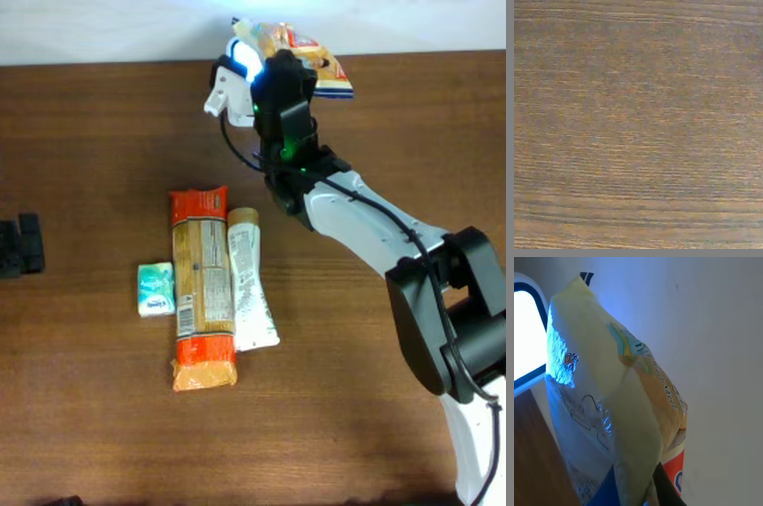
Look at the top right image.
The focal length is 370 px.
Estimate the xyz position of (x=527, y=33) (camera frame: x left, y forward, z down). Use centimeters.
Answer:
(9.5, 30.6, -7.7)

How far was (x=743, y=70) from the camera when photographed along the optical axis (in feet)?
1.000

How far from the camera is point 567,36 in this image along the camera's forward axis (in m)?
0.307

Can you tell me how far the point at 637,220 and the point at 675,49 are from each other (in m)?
0.139

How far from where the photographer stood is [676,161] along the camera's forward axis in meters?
0.288

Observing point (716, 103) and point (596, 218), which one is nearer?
point (596, 218)

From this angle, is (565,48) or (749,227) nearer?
(749,227)

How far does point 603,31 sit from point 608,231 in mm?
161

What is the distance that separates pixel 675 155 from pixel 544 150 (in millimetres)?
102

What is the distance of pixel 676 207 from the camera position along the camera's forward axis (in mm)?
281

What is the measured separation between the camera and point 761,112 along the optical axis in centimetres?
29.8

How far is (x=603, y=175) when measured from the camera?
0.284 m

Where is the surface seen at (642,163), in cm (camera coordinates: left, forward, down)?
(-0.2, 28.7, 3.0)

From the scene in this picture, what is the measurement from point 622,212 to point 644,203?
0.058 feet

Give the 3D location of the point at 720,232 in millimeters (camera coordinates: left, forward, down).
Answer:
(-59, 278, 79)

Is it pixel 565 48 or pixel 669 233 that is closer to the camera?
pixel 669 233

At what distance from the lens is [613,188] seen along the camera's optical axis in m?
0.282

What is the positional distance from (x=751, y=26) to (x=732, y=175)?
0.123 meters

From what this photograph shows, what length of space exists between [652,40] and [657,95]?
0.047 meters

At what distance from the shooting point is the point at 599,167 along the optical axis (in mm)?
285

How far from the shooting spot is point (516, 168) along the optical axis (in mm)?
283
